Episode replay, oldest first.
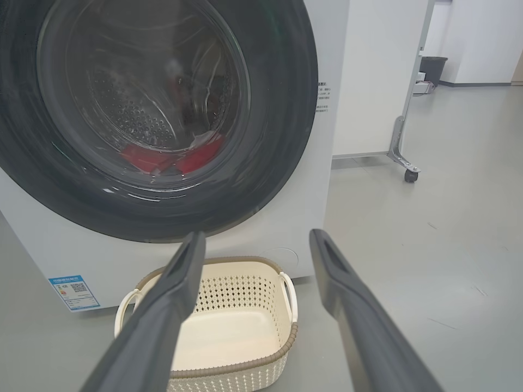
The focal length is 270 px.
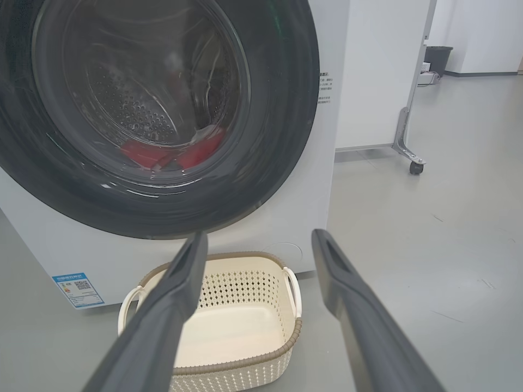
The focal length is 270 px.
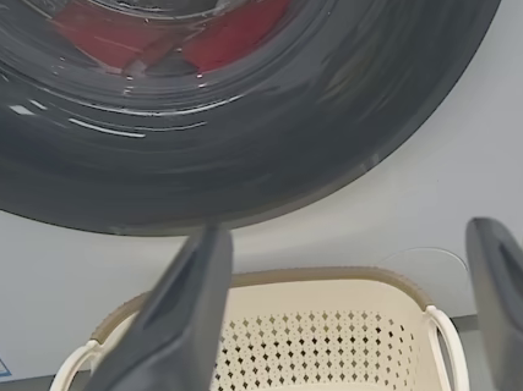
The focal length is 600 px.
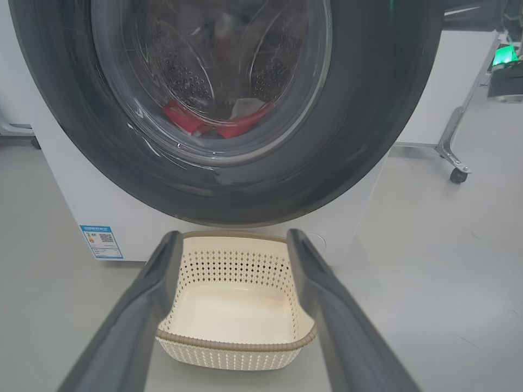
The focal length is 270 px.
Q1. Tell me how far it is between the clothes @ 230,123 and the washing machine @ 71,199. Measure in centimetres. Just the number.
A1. 34.4

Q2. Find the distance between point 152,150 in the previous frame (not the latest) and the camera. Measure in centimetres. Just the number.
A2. 45.1

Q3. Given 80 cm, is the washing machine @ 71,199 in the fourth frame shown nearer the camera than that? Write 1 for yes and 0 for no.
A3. 1

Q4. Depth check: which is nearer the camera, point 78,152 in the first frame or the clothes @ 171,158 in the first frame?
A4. point 78,152 in the first frame

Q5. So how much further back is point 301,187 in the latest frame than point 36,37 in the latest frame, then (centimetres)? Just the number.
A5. 15.1

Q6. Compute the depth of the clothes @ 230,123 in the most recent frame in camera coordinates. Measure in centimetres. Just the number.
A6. 47.6

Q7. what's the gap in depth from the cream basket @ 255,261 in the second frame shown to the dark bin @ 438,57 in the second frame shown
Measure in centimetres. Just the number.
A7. 224.2

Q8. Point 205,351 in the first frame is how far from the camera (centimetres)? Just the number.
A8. 52.7

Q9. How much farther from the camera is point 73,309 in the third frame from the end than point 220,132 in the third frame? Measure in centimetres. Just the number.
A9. 16.5

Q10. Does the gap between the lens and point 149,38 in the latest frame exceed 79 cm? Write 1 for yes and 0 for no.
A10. 0

